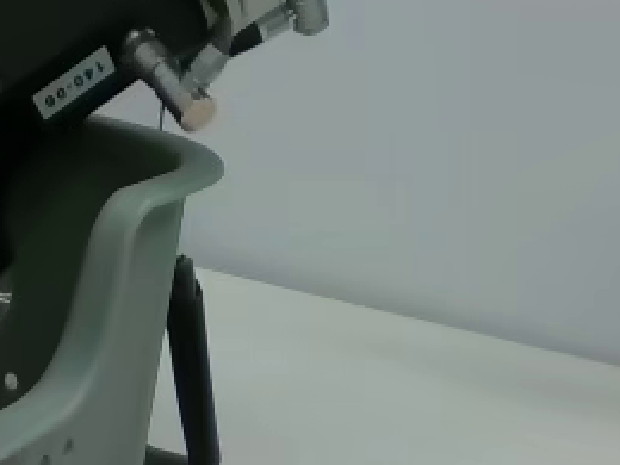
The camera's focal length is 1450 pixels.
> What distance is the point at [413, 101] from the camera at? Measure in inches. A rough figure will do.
about 36in
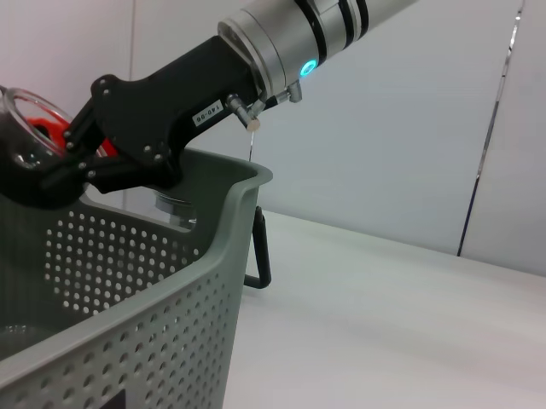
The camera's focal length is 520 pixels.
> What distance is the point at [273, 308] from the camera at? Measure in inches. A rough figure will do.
about 23in
